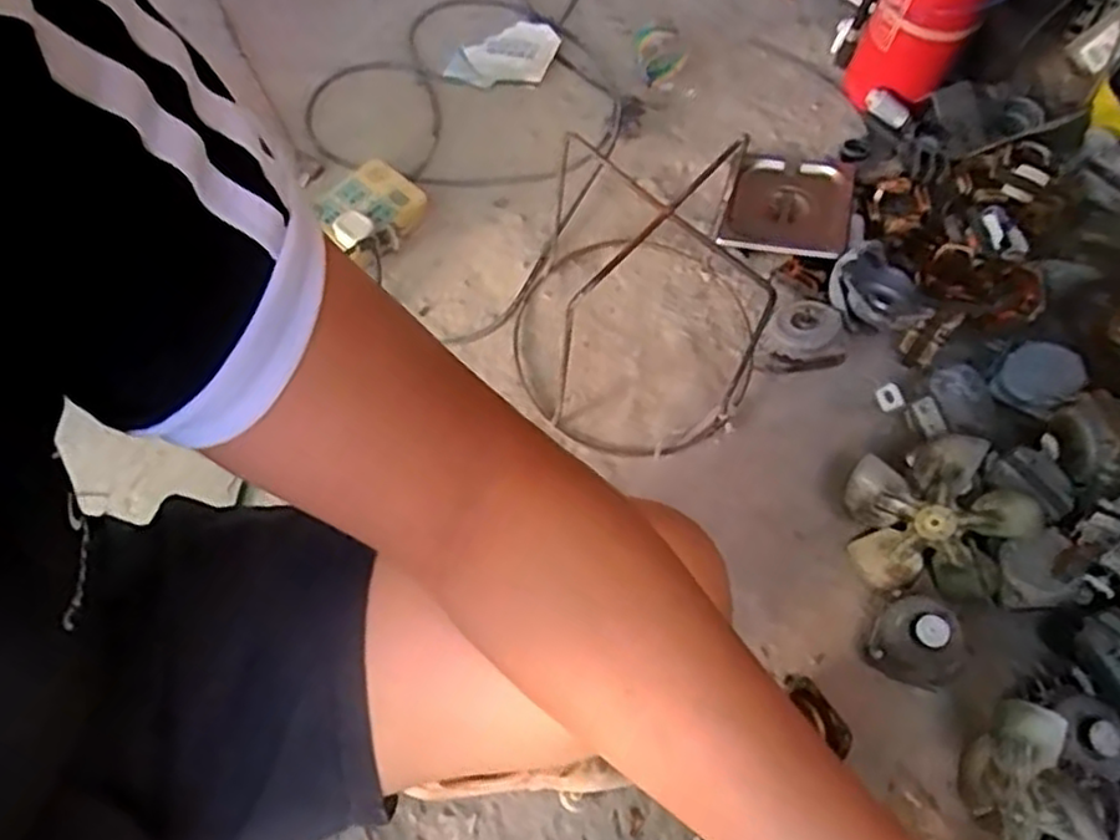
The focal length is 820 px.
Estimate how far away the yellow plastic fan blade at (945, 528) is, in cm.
84.2
